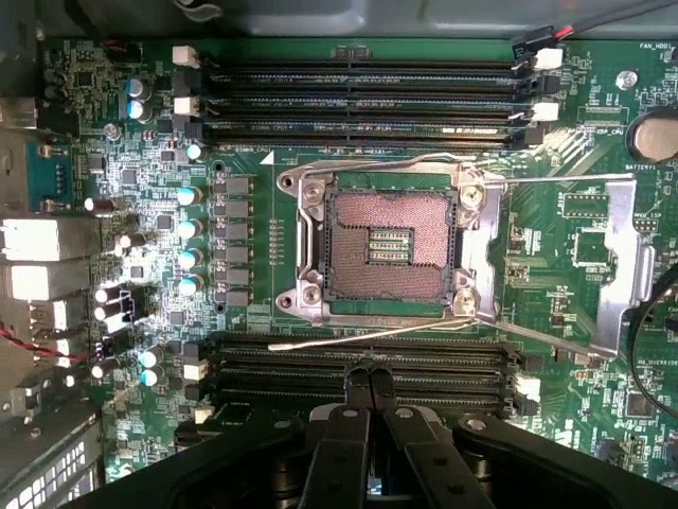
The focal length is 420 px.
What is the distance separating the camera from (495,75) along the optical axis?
17.6 centimetres

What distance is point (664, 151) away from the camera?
175 mm

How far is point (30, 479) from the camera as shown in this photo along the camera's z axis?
0.543ft

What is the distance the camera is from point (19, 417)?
18.4 cm

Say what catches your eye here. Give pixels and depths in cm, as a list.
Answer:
- open processor socket (387, 246): 19.0 cm

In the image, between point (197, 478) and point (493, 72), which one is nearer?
point (197, 478)

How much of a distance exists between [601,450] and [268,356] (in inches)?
6.51

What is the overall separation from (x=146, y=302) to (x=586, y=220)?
208mm

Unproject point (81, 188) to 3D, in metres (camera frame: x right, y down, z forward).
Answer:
(-0.122, -0.034, 0.196)

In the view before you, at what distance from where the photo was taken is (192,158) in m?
0.183

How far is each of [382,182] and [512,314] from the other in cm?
8.5

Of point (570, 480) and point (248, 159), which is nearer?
point (570, 480)

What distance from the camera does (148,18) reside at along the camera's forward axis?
168mm

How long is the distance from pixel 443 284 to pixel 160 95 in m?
0.155

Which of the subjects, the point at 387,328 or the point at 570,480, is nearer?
the point at 570,480

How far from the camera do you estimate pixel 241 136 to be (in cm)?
18.6

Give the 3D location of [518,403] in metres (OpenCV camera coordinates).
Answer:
(0.079, 0.063, 0.182)

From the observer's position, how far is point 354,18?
170 mm
